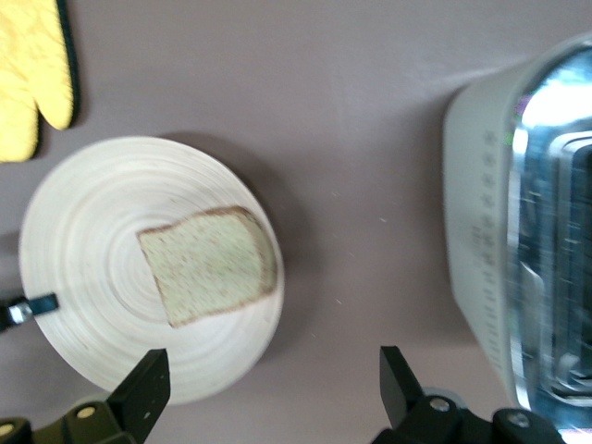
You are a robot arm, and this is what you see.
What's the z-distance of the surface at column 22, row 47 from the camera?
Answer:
~15.4 inches
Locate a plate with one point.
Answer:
column 92, row 212
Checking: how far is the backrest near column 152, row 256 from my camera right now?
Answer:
no backrest in this image
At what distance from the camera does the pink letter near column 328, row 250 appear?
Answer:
no pink letter in this image
